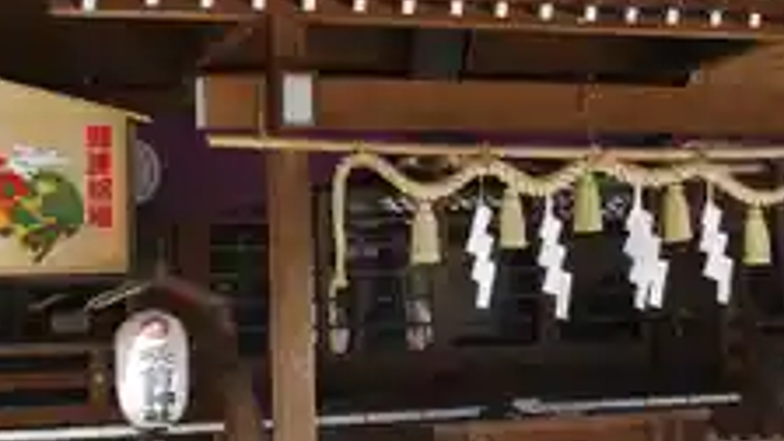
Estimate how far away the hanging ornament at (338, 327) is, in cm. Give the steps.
Opposite edges: (338, 295), (338, 354)
Actual size ≈ 38.0 cm
Size in pixels = 354 − 295 = 59 px
Focal length ≈ 1480 px
Depth = focal length × actual size / size in pixels = 1480 × 38.0 / 59 = 953.2 cm
